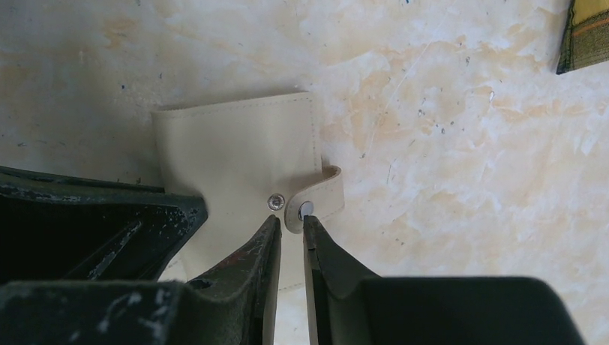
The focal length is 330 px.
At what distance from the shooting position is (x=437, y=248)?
8.82 inches

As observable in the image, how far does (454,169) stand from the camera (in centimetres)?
21.0

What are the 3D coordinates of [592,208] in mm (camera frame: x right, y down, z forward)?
(236, 30, 264)

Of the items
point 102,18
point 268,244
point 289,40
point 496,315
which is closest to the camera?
point 496,315

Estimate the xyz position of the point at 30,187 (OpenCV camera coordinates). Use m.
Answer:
(-0.068, 0.004, 0.079)

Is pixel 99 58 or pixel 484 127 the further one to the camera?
pixel 484 127

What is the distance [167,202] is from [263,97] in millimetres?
69

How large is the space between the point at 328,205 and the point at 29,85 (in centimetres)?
14.0

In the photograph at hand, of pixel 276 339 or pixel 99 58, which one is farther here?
pixel 276 339

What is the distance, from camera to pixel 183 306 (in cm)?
3.3

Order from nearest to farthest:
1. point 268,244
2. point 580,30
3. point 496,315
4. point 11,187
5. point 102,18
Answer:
point 496,315 → point 11,187 → point 268,244 → point 102,18 → point 580,30

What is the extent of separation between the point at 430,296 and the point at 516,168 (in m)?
0.24

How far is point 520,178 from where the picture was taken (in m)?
0.23

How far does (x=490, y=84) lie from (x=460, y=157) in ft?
0.16

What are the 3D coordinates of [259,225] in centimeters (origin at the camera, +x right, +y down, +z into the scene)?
(-2.2, 2.6, 16.0)

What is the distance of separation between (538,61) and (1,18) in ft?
0.92

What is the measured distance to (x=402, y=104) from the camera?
186 millimetres

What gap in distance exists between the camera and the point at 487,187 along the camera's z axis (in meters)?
0.22

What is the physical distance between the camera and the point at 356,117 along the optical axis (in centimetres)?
17.9

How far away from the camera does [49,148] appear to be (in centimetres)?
14.0

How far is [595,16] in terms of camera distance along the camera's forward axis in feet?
0.60

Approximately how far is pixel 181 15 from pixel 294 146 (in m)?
0.08
